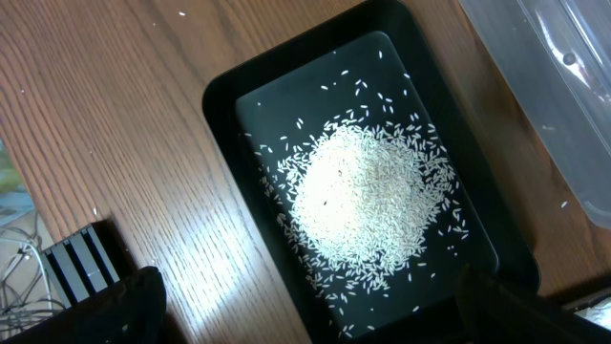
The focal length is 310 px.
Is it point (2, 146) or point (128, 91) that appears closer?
point (128, 91)

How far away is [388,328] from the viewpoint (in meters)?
0.280

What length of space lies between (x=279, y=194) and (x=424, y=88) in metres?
0.160

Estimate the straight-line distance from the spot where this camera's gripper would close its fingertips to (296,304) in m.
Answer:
0.188

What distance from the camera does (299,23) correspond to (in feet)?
0.941

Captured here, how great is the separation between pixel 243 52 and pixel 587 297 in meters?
0.379

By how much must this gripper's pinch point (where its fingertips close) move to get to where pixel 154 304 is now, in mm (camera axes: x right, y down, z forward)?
(-46, 6, -2)

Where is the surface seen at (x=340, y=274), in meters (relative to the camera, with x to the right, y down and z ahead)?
(0.029, 0.093, 0.284)

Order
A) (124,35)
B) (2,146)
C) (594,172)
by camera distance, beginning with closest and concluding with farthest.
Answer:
(594,172)
(124,35)
(2,146)

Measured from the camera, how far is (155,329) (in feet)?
0.311

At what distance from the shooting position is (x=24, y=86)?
306 millimetres

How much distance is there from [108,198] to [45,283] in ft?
3.993

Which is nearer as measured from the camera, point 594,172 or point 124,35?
point 594,172

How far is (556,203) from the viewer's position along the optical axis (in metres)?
0.275

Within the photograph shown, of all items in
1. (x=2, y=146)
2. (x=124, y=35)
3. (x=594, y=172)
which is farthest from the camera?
(x=2, y=146)

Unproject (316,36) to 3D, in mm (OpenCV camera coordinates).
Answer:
(7, -117, 266)

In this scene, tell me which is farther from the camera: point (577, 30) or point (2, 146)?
point (2, 146)

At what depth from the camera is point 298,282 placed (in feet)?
0.922

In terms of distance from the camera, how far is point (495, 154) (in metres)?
0.277

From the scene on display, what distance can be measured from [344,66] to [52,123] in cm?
29.2

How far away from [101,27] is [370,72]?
0.265m

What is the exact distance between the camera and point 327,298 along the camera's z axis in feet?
0.935

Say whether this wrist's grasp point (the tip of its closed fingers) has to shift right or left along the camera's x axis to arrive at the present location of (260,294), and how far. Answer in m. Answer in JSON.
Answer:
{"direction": "left", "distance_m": 0.044}

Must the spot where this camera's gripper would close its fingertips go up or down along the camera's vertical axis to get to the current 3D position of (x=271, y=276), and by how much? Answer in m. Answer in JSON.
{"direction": "down", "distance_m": 0.063}

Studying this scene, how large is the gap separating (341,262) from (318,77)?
0.557ft

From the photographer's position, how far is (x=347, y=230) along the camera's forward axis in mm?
283

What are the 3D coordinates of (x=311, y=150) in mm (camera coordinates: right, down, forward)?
(3, -20, 284)
